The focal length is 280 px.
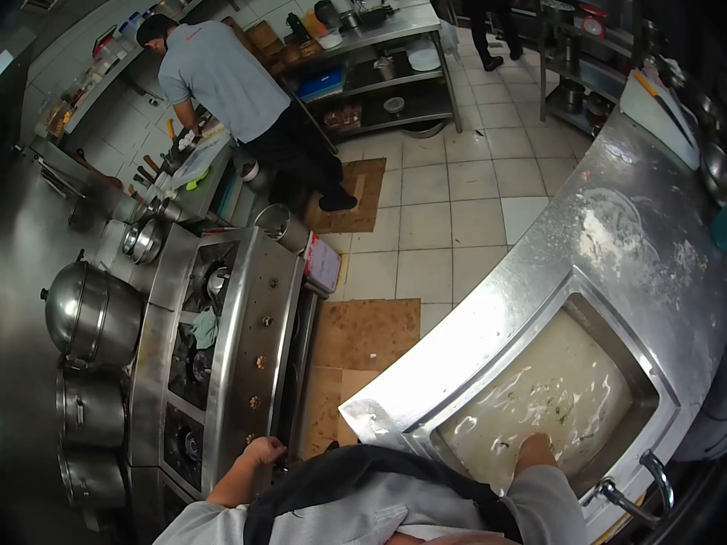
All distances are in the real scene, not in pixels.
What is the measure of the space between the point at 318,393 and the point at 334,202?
4.002 ft

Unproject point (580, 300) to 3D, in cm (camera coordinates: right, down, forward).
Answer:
(45.1, 5.8, 44.9)

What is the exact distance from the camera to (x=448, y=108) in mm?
1669

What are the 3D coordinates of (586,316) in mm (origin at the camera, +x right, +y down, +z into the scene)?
(489, 96, 461)

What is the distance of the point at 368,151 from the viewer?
195.6 centimetres

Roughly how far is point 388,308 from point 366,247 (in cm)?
40.3

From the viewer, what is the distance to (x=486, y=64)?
5.704 feet

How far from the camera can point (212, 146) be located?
1166mm

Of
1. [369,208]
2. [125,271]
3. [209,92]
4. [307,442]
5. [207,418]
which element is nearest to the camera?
[207,418]

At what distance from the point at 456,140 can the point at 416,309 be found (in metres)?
1.205

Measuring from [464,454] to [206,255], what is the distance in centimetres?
118.6

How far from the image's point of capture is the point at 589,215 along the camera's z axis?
0.454 m

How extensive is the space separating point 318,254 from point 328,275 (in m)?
0.155

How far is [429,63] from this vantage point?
4.110ft

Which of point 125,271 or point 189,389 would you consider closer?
point 189,389

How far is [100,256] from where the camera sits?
3.143 ft

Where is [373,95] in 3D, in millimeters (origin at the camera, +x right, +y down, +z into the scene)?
(90, -1275, 1722)

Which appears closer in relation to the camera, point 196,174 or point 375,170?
point 196,174

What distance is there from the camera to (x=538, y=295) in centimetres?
45.6

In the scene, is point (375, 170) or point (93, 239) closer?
point (93, 239)

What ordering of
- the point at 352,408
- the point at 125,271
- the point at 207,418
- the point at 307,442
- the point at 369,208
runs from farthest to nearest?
the point at 369,208 → the point at 307,442 → the point at 125,271 → the point at 207,418 → the point at 352,408

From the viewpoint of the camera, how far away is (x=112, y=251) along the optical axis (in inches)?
39.80

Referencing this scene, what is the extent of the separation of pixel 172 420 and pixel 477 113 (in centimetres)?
259.7
